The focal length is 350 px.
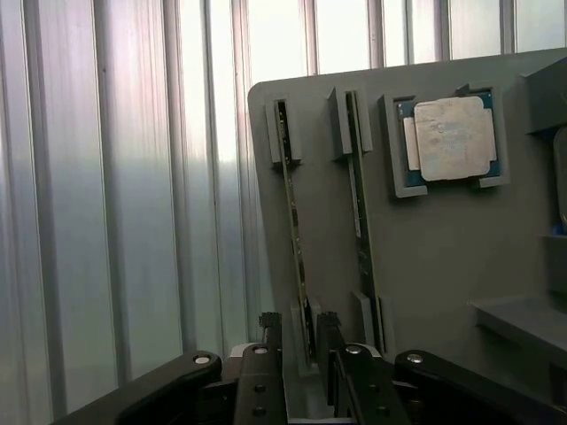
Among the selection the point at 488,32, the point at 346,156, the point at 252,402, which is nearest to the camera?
the point at 252,402

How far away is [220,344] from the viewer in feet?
0.686

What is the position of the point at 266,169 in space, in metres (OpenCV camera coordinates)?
(-0.009, -0.027, 0.198)

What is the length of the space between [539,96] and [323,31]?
12.7 cm

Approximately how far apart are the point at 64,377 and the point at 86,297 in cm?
5.0

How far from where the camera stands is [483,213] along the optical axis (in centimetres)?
20.1

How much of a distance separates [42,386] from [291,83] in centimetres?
23.1

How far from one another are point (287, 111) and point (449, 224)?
113mm

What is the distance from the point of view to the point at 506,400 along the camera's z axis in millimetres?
78

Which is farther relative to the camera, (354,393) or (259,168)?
(259,168)

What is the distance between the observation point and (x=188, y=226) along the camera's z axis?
0.681ft

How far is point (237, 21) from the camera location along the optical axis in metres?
0.207

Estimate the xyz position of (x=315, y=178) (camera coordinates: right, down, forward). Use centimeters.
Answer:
(1.9, -2.2, 19.8)

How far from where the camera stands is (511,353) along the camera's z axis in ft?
0.667

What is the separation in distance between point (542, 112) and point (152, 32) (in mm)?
228

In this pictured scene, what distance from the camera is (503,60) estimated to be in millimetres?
200

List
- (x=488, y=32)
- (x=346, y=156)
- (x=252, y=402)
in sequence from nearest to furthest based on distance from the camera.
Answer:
(x=252, y=402) < (x=346, y=156) < (x=488, y=32)

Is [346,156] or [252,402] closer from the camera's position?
[252,402]

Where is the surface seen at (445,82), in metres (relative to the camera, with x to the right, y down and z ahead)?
(0.093, -0.076, 0.197)

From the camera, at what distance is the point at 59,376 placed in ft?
0.677

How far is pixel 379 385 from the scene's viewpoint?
8.6 centimetres

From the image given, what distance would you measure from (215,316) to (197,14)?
18.1cm

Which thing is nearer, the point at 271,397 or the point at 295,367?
the point at 271,397
